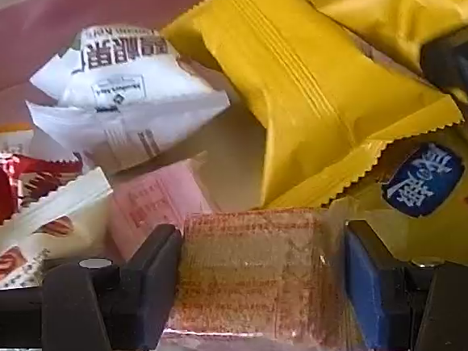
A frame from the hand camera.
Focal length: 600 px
To look directly at the white pack at (120, 90), should a person facing the camera head-on turn right or left?
right
After the wrist spins the camera half a turn around its viewing axis, where would the blue logo be relative to the pink pack at (155, 204): left or right?
left
Tallying items from right to left across the image, does the orange wafer pack at (253, 285) get tallied before the white pack at (120, 90)?
yes
Suppose the pink pack at (155, 204) were placed in the orange wafer pack at (253, 285)'s spot. Would it appear larger in the camera image than it does now?
yes
If objects in the photo were listed from top to bottom, which of the orange wafer pack at (253, 285) or the white pack at (120, 90) would come later?
the orange wafer pack
Starting at the blue logo and applying the offset to the pink pack at (155, 204) twice, on which side of the pink pack at (155, 204) do you land, right or left?
left
